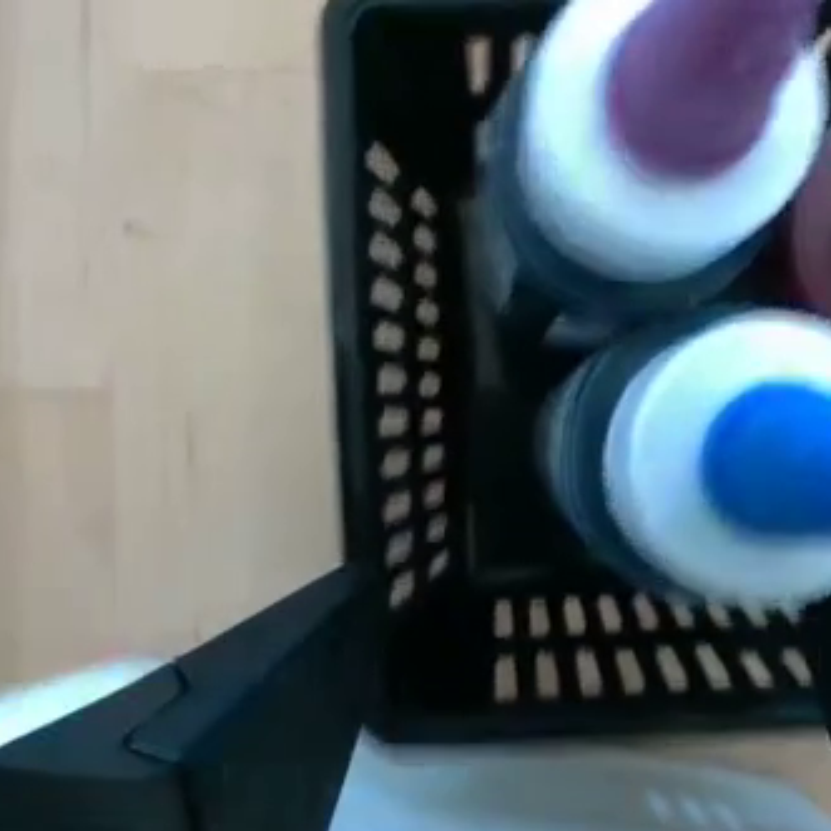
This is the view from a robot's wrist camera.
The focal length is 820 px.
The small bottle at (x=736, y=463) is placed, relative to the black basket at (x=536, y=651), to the right in this shot.
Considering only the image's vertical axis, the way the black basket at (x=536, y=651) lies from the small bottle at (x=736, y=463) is down.
